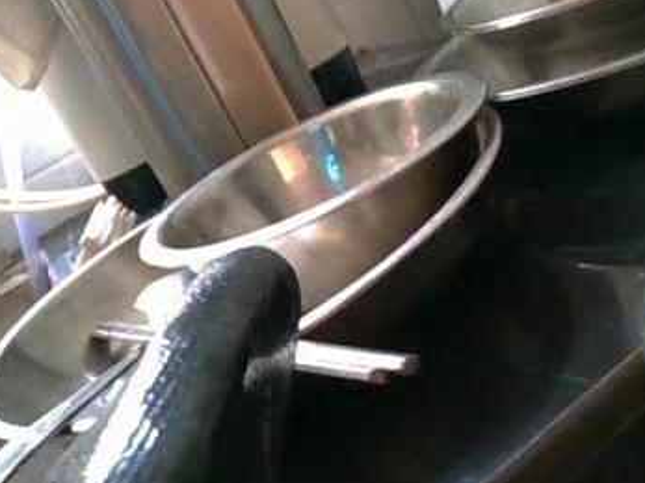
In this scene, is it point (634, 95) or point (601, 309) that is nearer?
point (601, 309)

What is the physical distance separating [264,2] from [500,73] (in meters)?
0.174

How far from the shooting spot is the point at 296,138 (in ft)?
0.996

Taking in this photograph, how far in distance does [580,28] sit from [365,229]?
11.6 cm

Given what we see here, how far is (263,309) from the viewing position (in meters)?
0.083

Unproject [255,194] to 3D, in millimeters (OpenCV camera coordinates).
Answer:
(-25, -18, 294)

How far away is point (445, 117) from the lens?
258 millimetres

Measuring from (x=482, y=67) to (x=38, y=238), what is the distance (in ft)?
1.297

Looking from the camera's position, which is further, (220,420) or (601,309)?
(601,309)

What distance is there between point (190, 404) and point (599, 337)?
0.420ft

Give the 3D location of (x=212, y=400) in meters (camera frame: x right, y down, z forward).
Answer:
(-0.009, 0.014, 0.066)

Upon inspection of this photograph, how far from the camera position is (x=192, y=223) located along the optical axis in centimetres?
27.4

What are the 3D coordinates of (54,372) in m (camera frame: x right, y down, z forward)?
(-0.093, 0.046, 0.267)

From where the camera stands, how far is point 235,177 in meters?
0.298

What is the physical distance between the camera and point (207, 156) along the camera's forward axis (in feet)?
1.418

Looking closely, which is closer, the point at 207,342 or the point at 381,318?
the point at 207,342

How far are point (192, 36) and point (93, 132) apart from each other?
130 mm

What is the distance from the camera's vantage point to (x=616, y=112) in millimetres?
253

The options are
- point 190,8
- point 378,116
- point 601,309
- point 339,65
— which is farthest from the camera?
point 339,65

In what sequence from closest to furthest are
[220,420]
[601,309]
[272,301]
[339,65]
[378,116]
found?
[220,420] < [272,301] < [601,309] < [378,116] < [339,65]

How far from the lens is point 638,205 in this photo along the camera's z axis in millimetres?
215

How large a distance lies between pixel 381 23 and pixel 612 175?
1.772 feet

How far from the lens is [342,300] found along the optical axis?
17.9 cm
